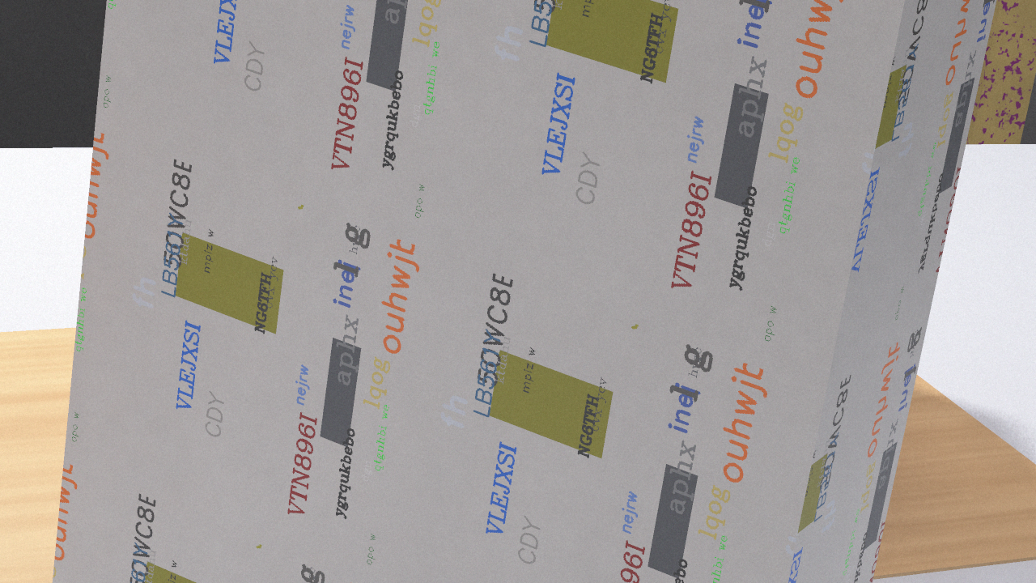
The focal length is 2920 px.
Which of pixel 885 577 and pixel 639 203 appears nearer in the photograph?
pixel 639 203

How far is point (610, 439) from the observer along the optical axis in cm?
62.1

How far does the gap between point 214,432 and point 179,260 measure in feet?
0.136

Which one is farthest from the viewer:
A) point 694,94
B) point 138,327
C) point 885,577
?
point 885,577

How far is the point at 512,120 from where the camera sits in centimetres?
61.2

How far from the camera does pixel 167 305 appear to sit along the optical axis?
673 mm

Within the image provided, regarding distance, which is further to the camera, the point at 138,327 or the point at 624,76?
the point at 138,327

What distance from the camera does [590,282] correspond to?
61.3cm

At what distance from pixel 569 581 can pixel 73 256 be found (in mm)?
416

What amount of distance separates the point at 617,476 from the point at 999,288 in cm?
51.6

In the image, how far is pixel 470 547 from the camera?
2.124 ft

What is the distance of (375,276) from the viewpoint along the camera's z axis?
641 mm

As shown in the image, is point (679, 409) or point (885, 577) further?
point (885, 577)

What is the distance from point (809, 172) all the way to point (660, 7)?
4.5 centimetres

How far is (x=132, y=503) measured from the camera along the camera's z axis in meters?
0.695

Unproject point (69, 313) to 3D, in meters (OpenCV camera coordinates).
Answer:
(-0.148, 0.007, 0.965)

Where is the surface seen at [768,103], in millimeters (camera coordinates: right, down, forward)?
(50, -37, 581)

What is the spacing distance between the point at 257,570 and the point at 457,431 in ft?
0.232

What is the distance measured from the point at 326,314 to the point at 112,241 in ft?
0.196

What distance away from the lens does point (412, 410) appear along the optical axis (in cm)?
64.6

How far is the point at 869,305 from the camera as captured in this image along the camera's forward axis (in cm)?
59.8

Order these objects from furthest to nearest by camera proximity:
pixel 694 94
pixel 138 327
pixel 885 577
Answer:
1. pixel 885 577
2. pixel 138 327
3. pixel 694 94

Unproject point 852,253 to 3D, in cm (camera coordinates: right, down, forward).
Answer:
(6.7, -0.7, 58.0)
